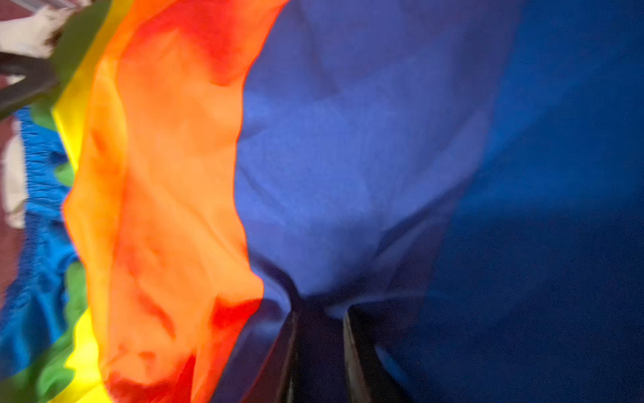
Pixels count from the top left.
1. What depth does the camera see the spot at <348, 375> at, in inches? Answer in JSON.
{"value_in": 3}
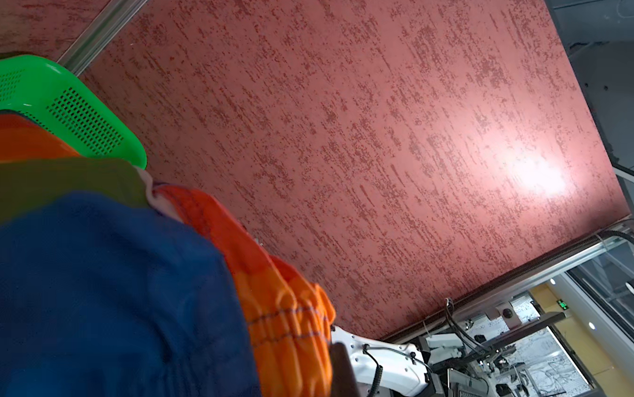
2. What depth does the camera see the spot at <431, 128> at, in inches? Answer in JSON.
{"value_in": 27}
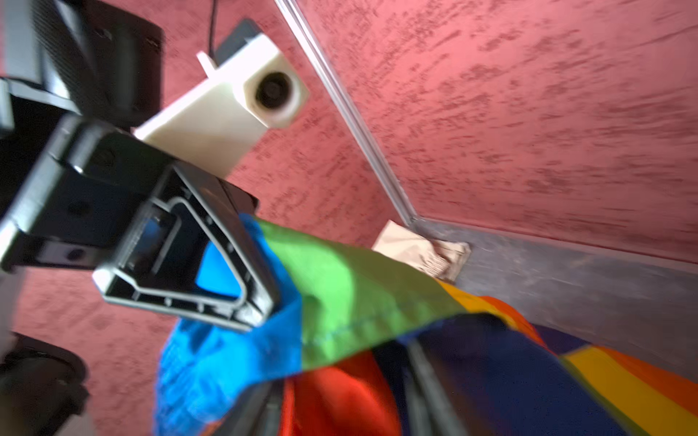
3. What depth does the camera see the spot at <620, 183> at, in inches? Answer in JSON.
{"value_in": 13}
